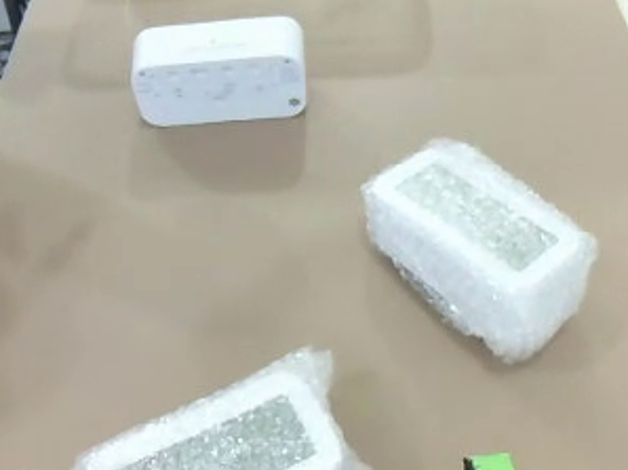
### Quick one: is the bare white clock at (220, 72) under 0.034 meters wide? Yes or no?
no

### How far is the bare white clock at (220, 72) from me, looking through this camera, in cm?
56.9 centimeters

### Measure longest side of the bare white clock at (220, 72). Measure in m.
0.135 meters

